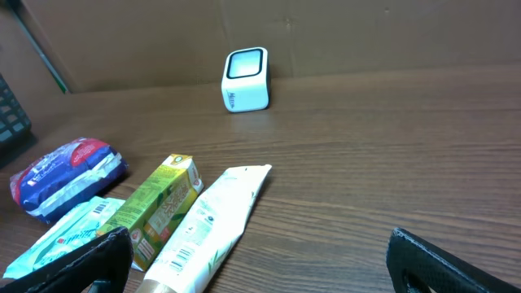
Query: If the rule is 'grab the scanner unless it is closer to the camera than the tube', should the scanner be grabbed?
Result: yes
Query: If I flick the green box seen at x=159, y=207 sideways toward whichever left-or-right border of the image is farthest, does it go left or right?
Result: right
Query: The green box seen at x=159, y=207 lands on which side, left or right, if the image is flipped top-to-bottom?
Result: left
